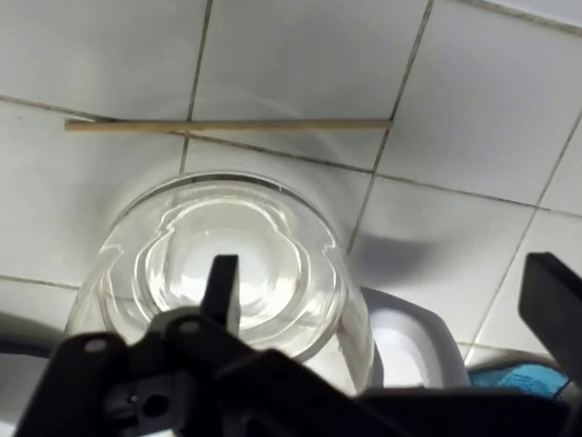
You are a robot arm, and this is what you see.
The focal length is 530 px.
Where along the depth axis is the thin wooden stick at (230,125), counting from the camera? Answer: 29.1 cm
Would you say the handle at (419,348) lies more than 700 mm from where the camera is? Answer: no
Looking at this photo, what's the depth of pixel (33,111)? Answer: 27.9 cm
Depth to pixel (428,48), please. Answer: 28.6 cm
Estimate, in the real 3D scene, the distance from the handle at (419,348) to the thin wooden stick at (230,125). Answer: 16.4 cm
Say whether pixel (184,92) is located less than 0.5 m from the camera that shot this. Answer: yes
